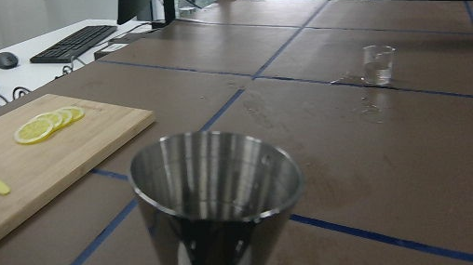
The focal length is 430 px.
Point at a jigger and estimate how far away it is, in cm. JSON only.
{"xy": [227, 223], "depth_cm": 19.2}
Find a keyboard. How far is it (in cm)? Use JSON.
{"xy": [76, 44], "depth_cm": 153.3}
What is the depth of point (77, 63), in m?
1.383
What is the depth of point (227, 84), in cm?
82.5
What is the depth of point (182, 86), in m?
0.830
